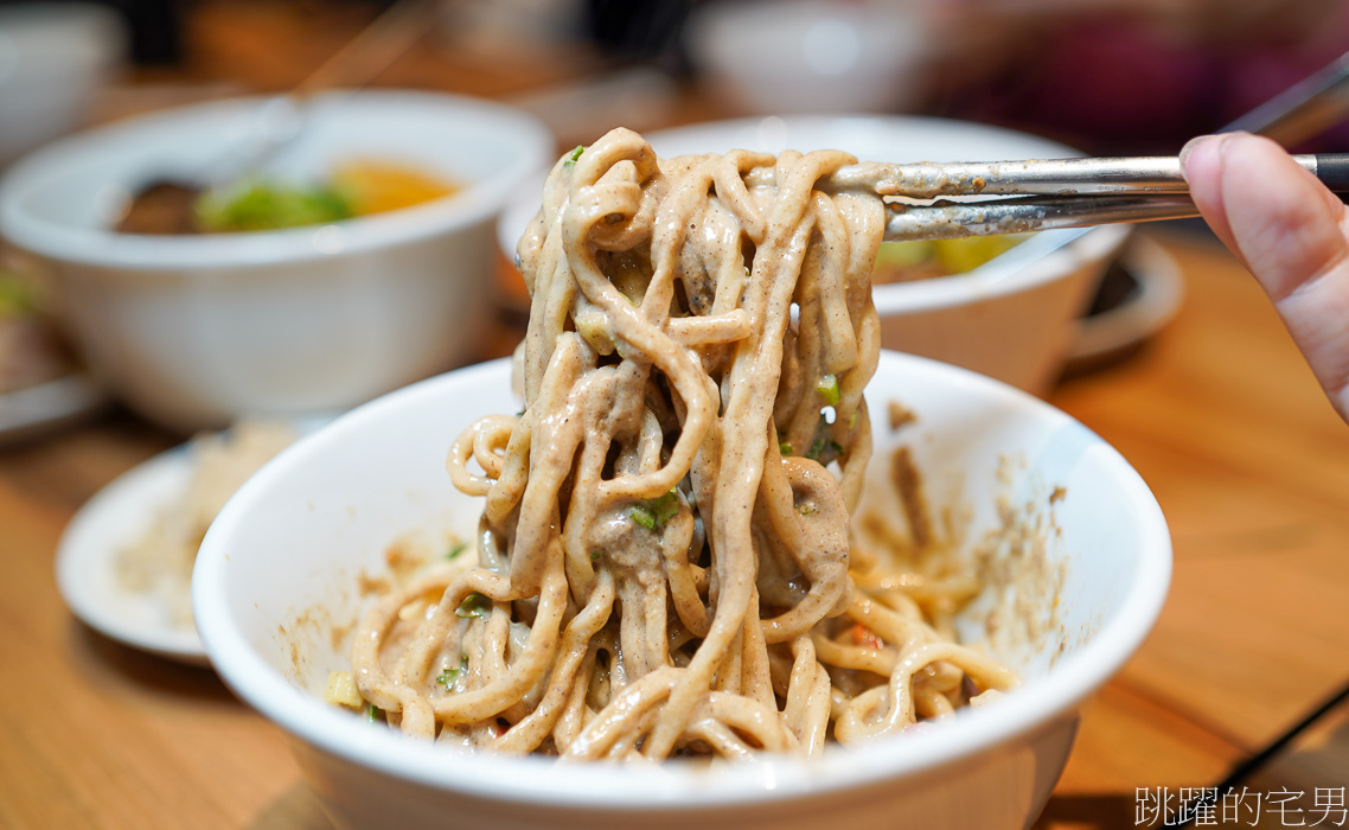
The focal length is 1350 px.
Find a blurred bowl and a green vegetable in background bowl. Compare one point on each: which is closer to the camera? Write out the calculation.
Blurred bowl: at (940, 310), depth ≈ 34.4 cm
Green vegetable in background bowl: at (270, 208), depth ≈ 45.7 cm
Compare the depths: 34.4 < 45.7
Answer: blurred bowl
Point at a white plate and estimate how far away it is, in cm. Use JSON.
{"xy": [103, 548], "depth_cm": 36.9}
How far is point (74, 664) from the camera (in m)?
0.347
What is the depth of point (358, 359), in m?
0.422
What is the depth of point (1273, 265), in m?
0.243
